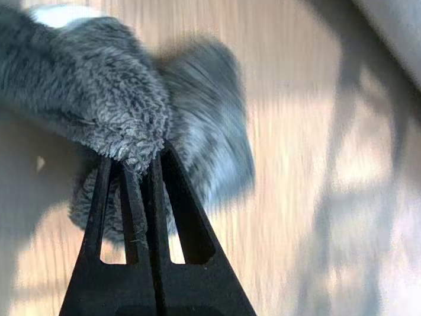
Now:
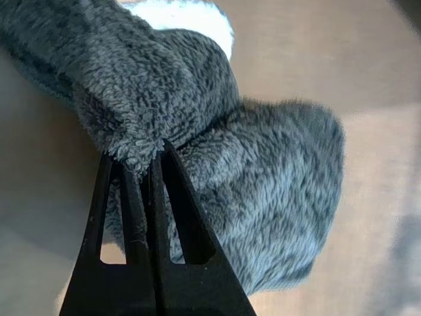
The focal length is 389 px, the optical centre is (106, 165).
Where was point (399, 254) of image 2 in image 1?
[322, 220]
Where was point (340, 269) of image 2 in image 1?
[268, 234]
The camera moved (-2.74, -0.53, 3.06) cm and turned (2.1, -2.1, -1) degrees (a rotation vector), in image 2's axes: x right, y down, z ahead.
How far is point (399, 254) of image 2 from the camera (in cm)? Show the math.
Same point in image 1: (322, 220)
Lens distortion: small
Without the rotation = (322, 220) rotated by (-2.1, 2.1, 1) degrees = (341, 240)
Parallax in x = 341 - 399 = -58 px
Pixels from centre = 341 - 106 = 235 px
Depth = (focal length · move right - pixels from centre · move ahead) / parallax = (389 · (-2.74) - 235 · 3.06) / (-58) = (-1065.86 - 719.1) / (-58) = -1784.96 / (-58) = 30.8 cm
